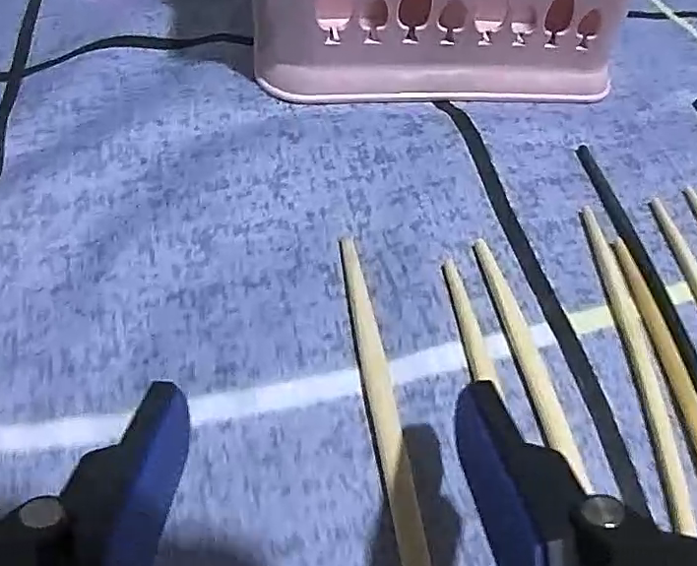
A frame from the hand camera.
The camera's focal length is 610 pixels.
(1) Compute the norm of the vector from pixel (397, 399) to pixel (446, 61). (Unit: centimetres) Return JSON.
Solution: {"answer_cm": 12.8}
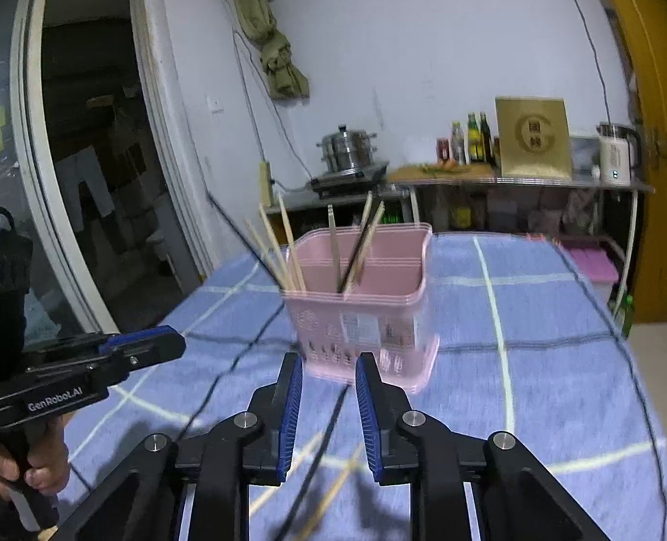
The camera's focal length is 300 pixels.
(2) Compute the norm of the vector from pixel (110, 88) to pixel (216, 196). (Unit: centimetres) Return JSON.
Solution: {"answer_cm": 239.9}
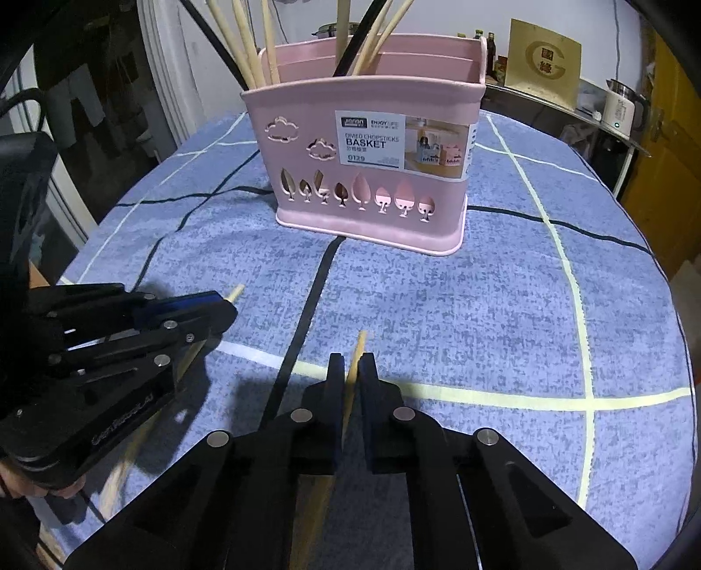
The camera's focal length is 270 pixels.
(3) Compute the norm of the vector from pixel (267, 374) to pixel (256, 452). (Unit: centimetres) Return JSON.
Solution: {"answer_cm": 7.1}
